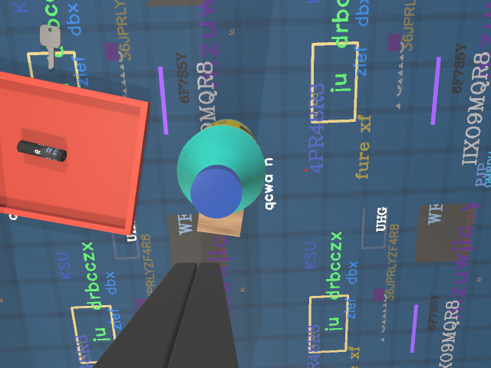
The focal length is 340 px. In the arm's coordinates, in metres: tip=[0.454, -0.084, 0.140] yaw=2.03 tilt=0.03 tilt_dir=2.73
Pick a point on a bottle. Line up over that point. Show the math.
Bottle: at (220, 180)
Spot straight below the gripper: (216, 195)
Offset right in the picture ≈ 0.004 m
Offset up in the picture ≈ 0.009 m
Picture right, in the arm's axes = (cos(yaw), sin(yaw)) = (cos(2.03), sin(2.03)) = (-0.443, 0.896)
Picture up, in the arm's axes = (-sin(yaw), cos(yaw)) = (-0.896, -0.443)
Move = offset right × picture right + offset up × picture up = 0.004 × (-0.443, 0.896) + 0.009 × (-0.896, -0.443) = (-0.010, 0.000) m
Goal = tip + move = (0.454, -0.084) + (-0.010, 0.000) = (0.444, -0.084) m
Length of the move = √((-0.010)² + 0.000²) = 0.010 m
Already lined up (within 0.02 m)? 0.010 < 0.02, so yes
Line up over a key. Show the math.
Key: at (51, 41)
Spot straight below the gripper: (216, 195)
Offset right in the picture ≈ -0.194 m
Offset up in the picture ≈ 0.119 m
Picture right, in the arm's axes = (cos(yaw), sin(yaw)) = (cos(2.03), sin(2.03)) = (-0.443, 0.896)
Picture up, in the arm's axes = (-sin(yaw), cos(yaw)) = (-0.896, -0.443)
Move = offset right × picture right + offset up × picture up = -0.194 × (-0.443, 0.896) + 0.119 × (-0.896, -0.443) = (-0.021, -0.227) m
Goal = tip + move = (0.454, -0.084) + (-0.021, -0.227) = (0.433, -0.311) m
Length of the move = √((-0.021)² + (-0.227)²) = 0.228 m
Already lined up (within 0.02 m)? 0.228 ≥ 0.02, so no
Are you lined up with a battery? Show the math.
Battery: at (41, 150)
Spot straight below the gripper: (216, 195)
Offset right in the picture ≈ -0.212 m
Offset up in the picture ≈ 0.000 m
Picture right, in the arm's axes = (cos(yaw), sin(yaw)) = (cos(2.03), sin(2.03)) = (-0.443, 0.896)
Picture up, in the arm's axes = (-sin(yaw), cos(yaw)) = (-0.896, -0.443)
Move = offset right × picture right + offset up × picture up = -0.212 × (-0.443, 0.896) + 0.000 × (-0.896, -0.443) = (0.094, -0.190) m
Goal = tip + move = (0.454, -0.084) + (0.094, -0.190) = (0.548, -0.274) m
Length of the move = √(0.094² + (-0.190)²) = 0.212 m
Lined up (within 0.02 m)? 0.212 ≥ 0.02, so no
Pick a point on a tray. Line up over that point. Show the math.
Tray: at (89, 144)
Spot straight below the gripper: (216, 195)
Offset right in the picture ≈ -0.164 m
Offset up in the picture ≈ 0.005 m
Picture right, in the arm's axes = (cos(yaw), sin(yaw)) = (cos(2.03), sin(2.03)) = (-0.443, 0.896)
Picture up, in the arm's axes = (-sin(yaw), cos(yaw)) = (-0.896, -0.443)
Move = offset right × picture right + offset up × picture up = -0.164 × (-0.443, 0.896) + 0.005 × (-0.896, -0.443) = (0.068, -0.149) m
Goal = tip + move = (0.454, -0.084) + (0.068, -0.149) = (0.522, -0.233) m
Length of the move = √(0.068² + (-0.149)²) = 0.164 m
Already lined up (within 0.02 m)? 0.164 ≥ 0.02, so no
